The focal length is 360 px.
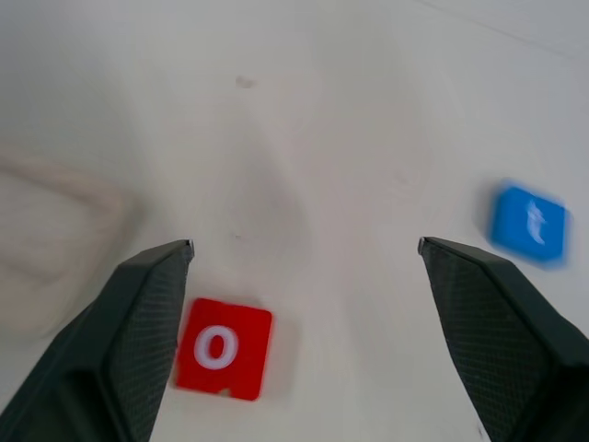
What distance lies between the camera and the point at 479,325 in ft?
0.24

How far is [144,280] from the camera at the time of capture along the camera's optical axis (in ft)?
0.23

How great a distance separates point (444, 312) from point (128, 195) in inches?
5.64

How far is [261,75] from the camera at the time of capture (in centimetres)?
20.7

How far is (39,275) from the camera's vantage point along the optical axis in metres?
0.15

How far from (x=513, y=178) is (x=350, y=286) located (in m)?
0.12

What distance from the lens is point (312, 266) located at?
170mm

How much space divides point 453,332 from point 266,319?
0.08 m

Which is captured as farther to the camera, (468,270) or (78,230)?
(78,230)

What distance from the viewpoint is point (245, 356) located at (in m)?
0.14

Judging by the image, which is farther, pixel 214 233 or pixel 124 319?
pixel 214 233

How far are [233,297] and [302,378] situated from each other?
44mm

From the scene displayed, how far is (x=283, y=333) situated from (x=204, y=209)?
6.8cm

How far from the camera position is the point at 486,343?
0.235 ft

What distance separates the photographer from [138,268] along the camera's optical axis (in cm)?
7.5

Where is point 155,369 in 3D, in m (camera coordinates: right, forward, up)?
(-0.027, 0.074, -0.031)

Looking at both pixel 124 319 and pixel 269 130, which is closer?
pixel 124 319

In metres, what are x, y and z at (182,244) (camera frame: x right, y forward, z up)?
(-0.029, 0.100, -0.007)

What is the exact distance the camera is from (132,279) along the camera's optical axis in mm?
71

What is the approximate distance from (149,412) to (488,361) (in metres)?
0.07

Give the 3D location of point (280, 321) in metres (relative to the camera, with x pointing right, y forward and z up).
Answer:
(-0.004, 0.159, -0.044)
